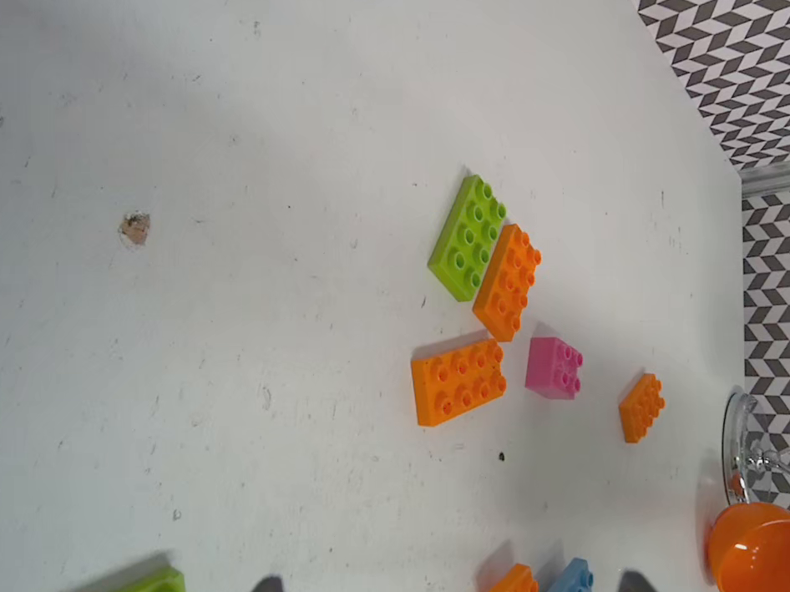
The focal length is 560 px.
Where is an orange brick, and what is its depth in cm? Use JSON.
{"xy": [512, 268], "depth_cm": 34.7}
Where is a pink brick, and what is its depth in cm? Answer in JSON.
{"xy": [551, 359], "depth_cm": 35.9}
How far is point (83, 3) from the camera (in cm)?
18.7
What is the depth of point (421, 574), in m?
0.282
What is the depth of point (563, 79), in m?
0.442
